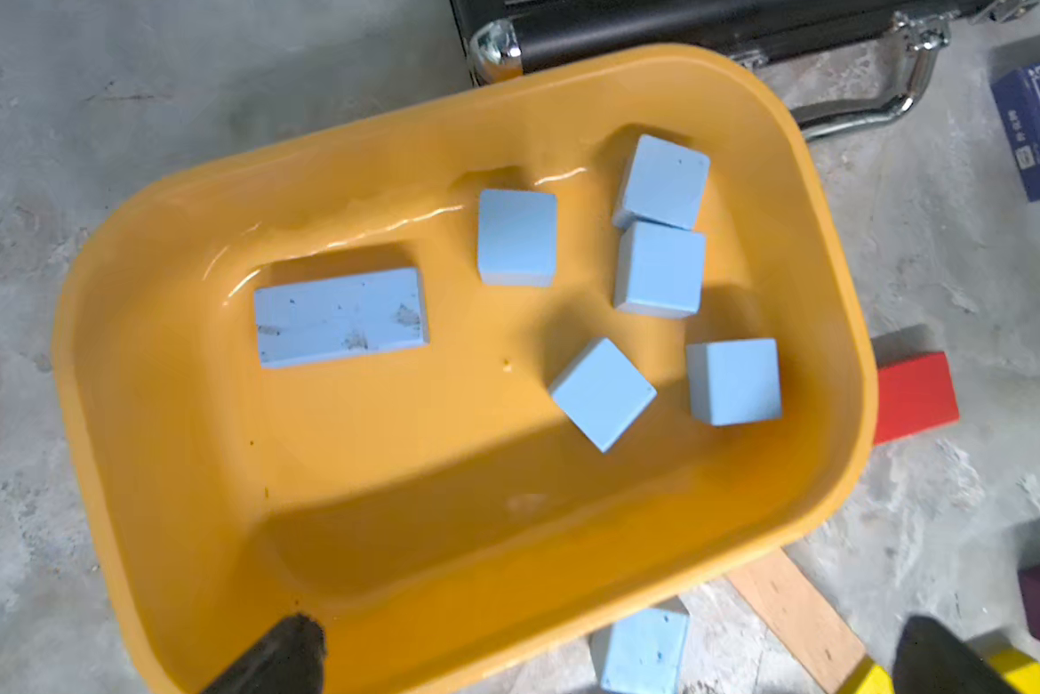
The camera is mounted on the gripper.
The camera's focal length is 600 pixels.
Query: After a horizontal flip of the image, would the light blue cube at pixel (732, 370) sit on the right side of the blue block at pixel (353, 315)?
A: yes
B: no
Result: B
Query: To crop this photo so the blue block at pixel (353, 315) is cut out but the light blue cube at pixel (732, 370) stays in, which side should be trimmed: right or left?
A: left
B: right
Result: A
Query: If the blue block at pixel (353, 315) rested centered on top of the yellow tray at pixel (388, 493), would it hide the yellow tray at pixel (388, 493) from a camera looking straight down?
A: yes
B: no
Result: B
